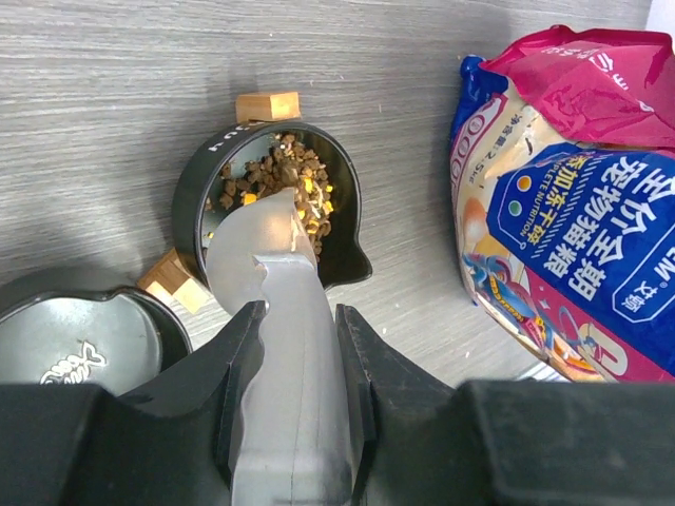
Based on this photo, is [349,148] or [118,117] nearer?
[118,117]

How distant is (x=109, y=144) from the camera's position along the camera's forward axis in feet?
0.842

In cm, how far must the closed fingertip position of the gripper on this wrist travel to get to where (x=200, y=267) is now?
12.9

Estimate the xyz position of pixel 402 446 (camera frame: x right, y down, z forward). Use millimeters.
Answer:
(7, 21, 50)

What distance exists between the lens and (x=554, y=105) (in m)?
0.358

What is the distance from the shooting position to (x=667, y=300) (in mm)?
251

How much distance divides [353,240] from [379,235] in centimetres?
10.4

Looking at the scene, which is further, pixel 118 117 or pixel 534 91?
pixel 534 91

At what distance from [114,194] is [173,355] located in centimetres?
10.6

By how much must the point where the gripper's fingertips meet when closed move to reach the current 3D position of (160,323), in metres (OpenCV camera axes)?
(-0.094, 0.024, 0.122)

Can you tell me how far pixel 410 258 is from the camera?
47.5 cm

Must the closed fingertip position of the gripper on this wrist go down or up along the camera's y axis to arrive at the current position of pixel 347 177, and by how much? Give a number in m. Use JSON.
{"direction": "up", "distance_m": 0.071}

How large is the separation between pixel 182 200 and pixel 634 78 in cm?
33.6

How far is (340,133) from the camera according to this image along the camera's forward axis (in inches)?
14.53

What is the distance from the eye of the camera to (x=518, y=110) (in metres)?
0.375

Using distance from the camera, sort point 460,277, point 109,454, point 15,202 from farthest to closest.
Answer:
point 460,277 → point 15,202 → point 109,454

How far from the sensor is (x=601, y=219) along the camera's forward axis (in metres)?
0.289

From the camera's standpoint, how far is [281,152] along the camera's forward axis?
298 millimetres

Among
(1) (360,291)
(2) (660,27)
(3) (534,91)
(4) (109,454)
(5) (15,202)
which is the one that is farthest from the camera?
(2) (660,27)

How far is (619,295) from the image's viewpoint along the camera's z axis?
27.0cm

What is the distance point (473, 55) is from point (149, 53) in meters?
0.317

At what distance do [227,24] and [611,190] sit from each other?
25.9 centimetres

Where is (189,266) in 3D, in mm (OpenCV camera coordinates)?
(-92, 8, 276)

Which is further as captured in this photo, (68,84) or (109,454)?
(68,84)

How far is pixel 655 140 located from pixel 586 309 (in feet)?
0.410

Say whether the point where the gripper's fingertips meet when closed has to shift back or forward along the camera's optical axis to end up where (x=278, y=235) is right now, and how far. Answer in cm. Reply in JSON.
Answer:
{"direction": "forward", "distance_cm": 4.1}

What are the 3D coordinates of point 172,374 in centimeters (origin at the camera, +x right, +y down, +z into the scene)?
(-3.1, 2.3, 8.3)
